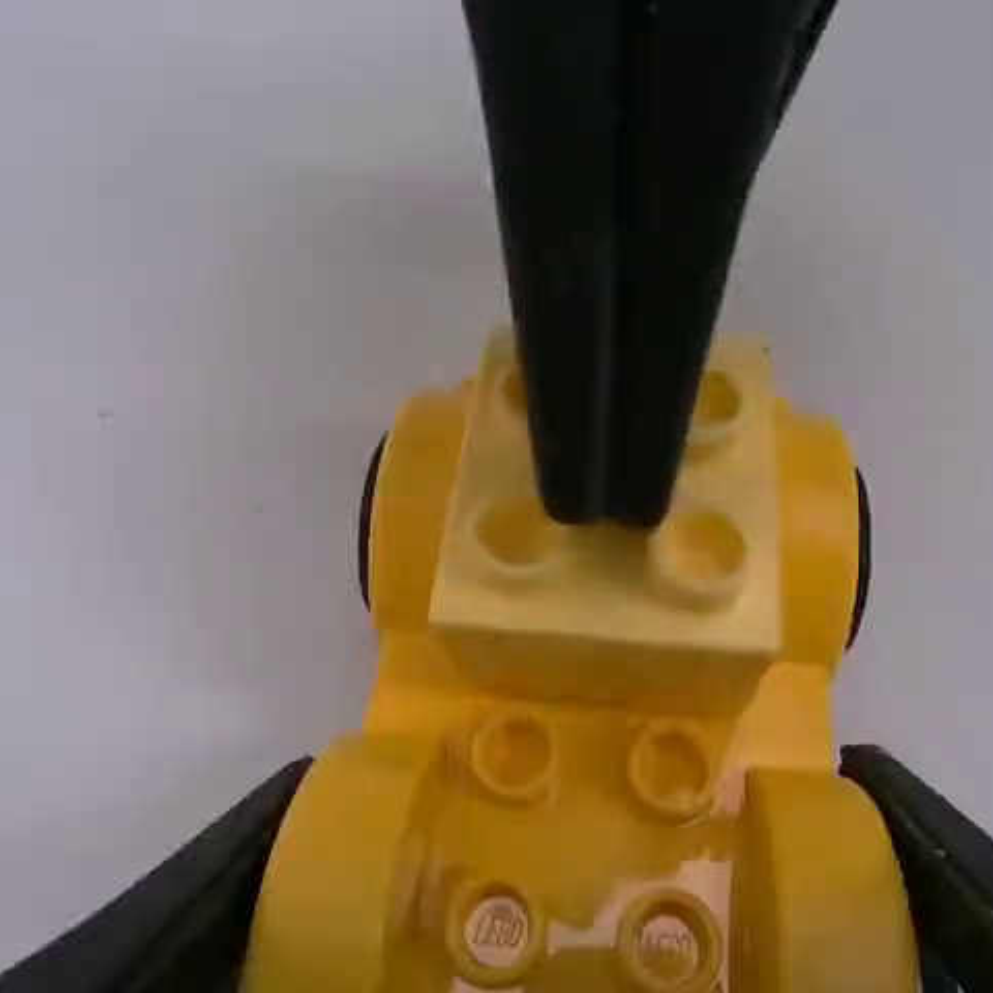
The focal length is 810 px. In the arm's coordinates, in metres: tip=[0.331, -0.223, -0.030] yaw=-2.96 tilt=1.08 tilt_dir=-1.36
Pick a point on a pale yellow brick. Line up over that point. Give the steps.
Pale yellow brick: pixel (603, 634)
Going straight down, the gripper lands at: (582, 797)
Offset right in the picture: about 0.004 m
Offset up in the picture: about 0.005 m
Picture right, in the arm's axes = (cos(yaw), sin(yaw)) = (cos(-2.96), sin(-2.96)) = (-0.984, -0.181)
Picture up, in the arm's axes = (-sin(yaw), cos(yaw)) = (0.181, -0.984)
Move = offset right * picture right + offset up * picture up = 0.004 * (-0.984, -0.181) + 0.005 * (0.181, -0.984) = (-0.003, -0.006) m
New position = tip + move = (0.331, -0.223) + (-0.003, -0.006) = (0.328, -0.229) m
Distance to move = sqrt((-0.003)^2 + (-0.006)^2) = 0.007 m
Already lined up (within 0.02 m)? 0.007 < 0.02, so yes
